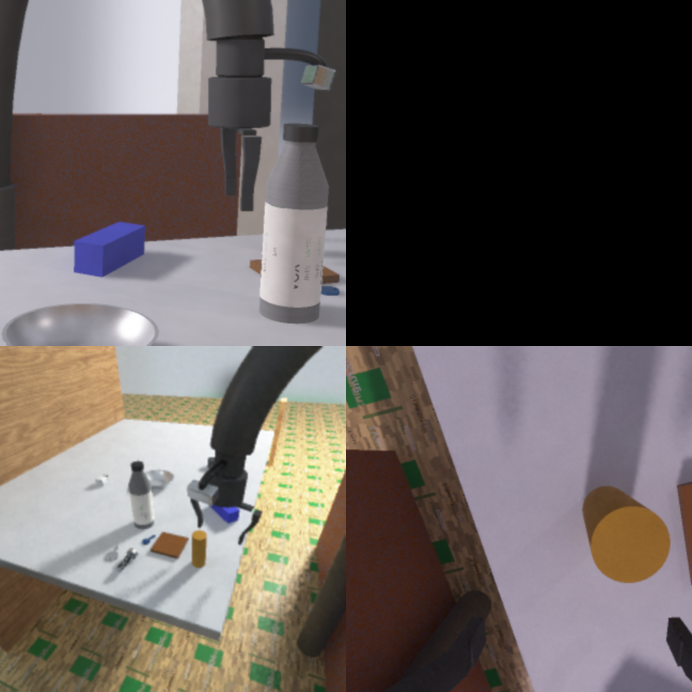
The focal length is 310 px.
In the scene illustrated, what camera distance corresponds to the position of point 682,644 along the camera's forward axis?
0.383 feet

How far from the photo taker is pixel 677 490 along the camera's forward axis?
0.576 ft

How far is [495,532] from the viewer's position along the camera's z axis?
20.0cm

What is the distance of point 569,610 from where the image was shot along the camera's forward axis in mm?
203

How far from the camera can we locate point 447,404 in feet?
0.621

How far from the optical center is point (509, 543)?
200 mm

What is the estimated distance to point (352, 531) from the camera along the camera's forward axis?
0.629 meters

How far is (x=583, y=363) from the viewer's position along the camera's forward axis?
172 mm

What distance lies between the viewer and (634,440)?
17.5 cm
